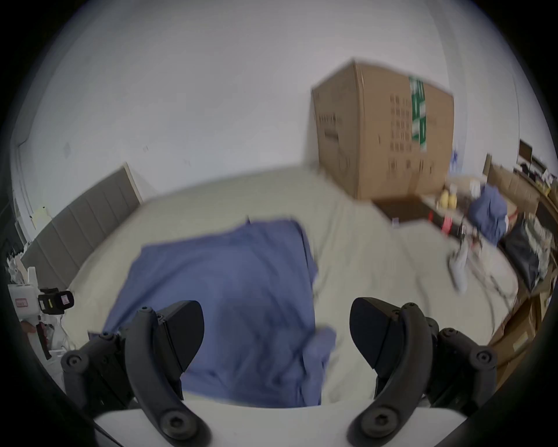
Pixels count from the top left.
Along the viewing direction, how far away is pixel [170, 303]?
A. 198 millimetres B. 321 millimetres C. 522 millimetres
B
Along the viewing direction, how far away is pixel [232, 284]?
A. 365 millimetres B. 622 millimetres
A
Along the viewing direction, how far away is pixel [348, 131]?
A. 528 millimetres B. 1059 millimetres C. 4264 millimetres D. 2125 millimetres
A
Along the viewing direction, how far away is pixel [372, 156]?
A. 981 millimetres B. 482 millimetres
B
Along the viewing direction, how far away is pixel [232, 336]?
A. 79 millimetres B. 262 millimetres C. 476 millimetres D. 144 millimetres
B
